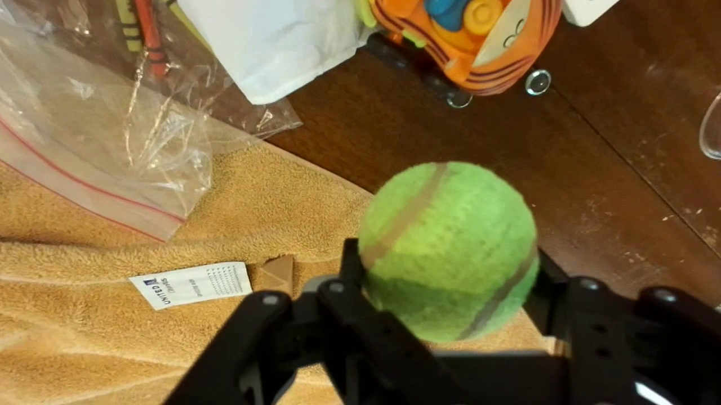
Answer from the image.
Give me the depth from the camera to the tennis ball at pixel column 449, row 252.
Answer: The tennis ball at pixel column 449, row 252 sits about 12.1 cm away.
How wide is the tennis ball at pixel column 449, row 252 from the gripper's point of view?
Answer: Roughly 5.7 cm.
